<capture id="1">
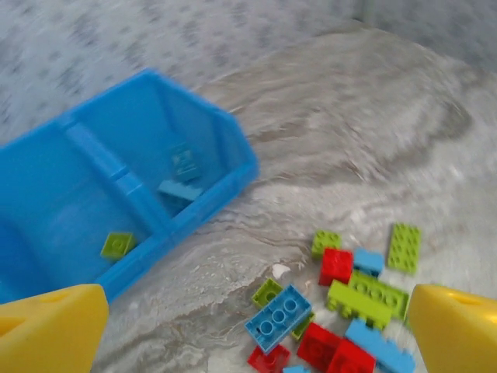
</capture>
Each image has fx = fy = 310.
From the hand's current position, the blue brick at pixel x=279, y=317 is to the right.
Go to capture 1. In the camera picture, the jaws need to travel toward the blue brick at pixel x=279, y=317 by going down.
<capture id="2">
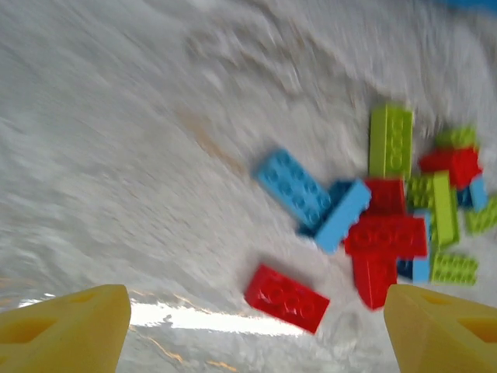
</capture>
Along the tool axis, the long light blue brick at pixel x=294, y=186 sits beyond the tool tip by 150 millimetres.
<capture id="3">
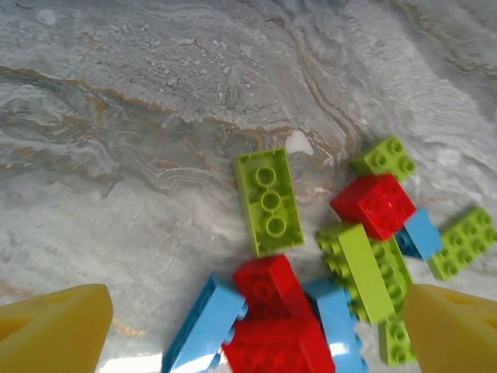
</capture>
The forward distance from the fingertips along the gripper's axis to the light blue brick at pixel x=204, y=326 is 50 millimetres.
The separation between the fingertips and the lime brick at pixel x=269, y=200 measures 107 millimetres.
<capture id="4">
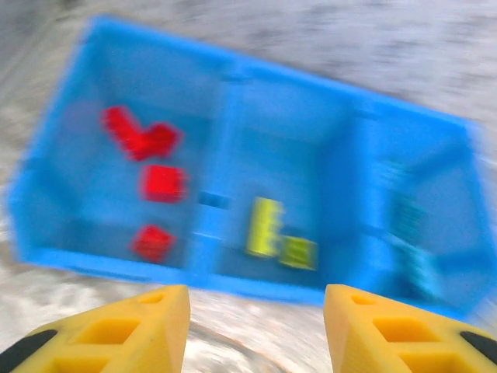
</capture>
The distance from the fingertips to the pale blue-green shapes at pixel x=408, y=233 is 379 millimetres.
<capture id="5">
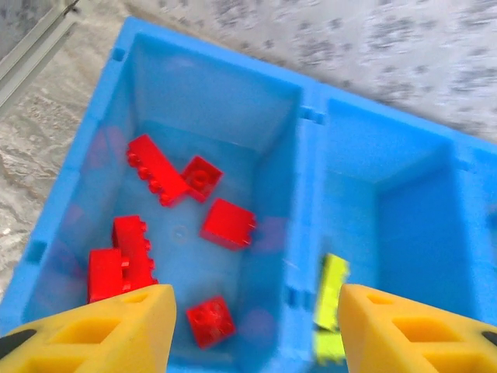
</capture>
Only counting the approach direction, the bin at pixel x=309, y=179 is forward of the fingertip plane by 128 millimetres.
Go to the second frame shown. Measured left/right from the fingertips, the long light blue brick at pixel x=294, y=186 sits 30 millimetres to the right.
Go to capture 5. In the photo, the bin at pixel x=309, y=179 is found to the right of the gripper.
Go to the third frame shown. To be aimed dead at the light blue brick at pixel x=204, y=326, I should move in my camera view down.
